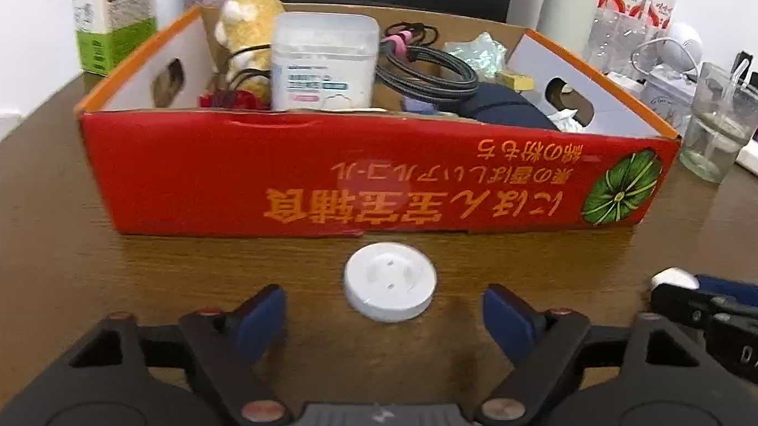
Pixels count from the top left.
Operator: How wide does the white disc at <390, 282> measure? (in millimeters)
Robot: about 41mm
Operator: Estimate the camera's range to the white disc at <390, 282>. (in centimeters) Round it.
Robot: about 17cm
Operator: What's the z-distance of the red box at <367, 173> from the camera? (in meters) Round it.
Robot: about 0.18m
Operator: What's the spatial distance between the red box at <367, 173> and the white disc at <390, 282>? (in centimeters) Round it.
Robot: about 5cm
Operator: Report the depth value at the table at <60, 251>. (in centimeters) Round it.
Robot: about 16cm
